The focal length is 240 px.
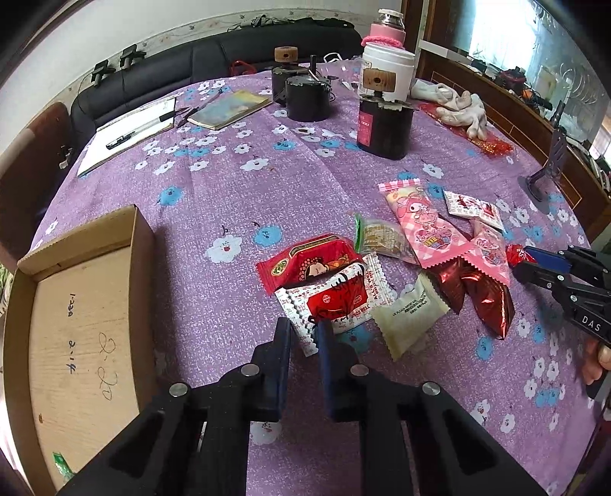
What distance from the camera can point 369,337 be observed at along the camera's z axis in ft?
0.439

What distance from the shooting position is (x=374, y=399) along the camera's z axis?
63 millimetres

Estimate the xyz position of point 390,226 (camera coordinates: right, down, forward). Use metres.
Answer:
(0.062, -0.026, 0.155)

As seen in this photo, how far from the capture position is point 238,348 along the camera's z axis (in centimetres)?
12.9

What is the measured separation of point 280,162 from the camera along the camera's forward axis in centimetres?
20.8

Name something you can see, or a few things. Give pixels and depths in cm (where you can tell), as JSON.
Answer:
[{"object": "box", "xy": [84, 313]}, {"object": "white-red packet", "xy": [336, 301], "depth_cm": 13.1}]

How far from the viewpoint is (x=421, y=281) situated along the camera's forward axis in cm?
13.9

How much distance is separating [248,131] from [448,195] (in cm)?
23.7

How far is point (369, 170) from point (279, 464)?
0.241 m

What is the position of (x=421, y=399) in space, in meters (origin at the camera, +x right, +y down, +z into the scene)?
(0.039, 0.045, 0.060)

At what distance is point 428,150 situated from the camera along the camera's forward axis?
0.233 m

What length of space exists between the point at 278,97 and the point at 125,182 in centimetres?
23.7

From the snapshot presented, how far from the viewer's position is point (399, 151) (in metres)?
0.211

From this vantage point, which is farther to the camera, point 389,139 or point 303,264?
point 389,139

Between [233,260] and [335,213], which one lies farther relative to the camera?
[335,213]

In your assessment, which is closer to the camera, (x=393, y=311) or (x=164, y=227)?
(x=393, y=311)

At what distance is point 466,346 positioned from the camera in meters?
0.127

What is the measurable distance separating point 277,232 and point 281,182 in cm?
5.3
